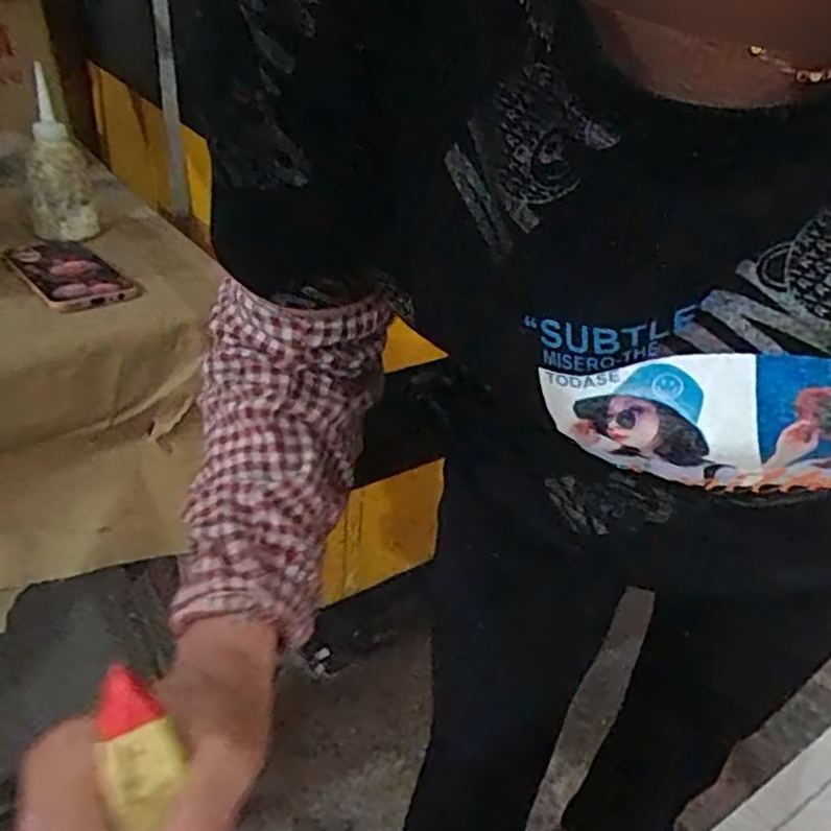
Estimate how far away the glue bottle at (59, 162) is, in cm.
76.7
